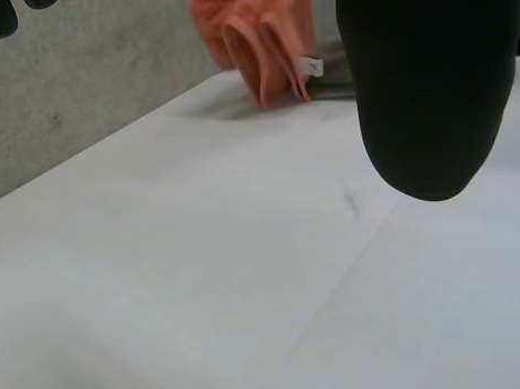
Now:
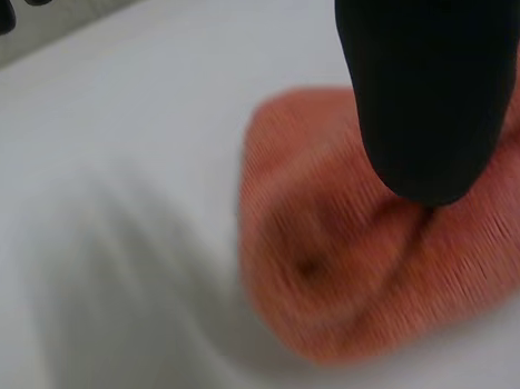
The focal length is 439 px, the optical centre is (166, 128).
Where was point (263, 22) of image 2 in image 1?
[120, 244]
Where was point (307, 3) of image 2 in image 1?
[163, 218]
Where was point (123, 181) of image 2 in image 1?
out of view
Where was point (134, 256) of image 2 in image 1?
out of view
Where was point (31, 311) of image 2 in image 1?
out of view
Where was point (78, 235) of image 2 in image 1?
out of view
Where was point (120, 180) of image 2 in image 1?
out of view
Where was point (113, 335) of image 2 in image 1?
out of view
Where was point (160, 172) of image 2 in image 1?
out of view
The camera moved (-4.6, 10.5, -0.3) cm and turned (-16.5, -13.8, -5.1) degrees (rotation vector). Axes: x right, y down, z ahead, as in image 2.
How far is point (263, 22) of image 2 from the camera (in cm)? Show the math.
In image 1: (120, 244)
Lens distortion: small
Corrected for the turn = (120, 244) rotated by (16.5, 13.8, 5.1) degrees = (222, 115)
Disparity in y = 115 - 22 = 93 px
Pixels from centre = 115 - 128 = -13 px
Depth = (focal length × move down - pixels from centre × move ahead) / disparity = (439 × 10.5 - (-13) × (-0.3)) / 93 = (4609.5 - 3.9) / 93 = 4605.6 / 93 = 49.5 cm
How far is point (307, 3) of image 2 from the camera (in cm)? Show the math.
In image 1: (163, 218)
Lens distortion: small
Corrected for the turn = (163, 218) rotated by (16.5, 13.8, 5.1) degrees = (268, 95)
Disparity in y = 95 - 3 = 92 px
Pixels from centre = 95 - 128 = -33 px
Depth = (focal length × move down - pixels from centre × move ahead) / disparity = (439 × 10.5 - (-33) × (-0.3)) / 92 = (4609.5 - 9.9) / 92 = 4599.6 / 92 = 50.0 cm
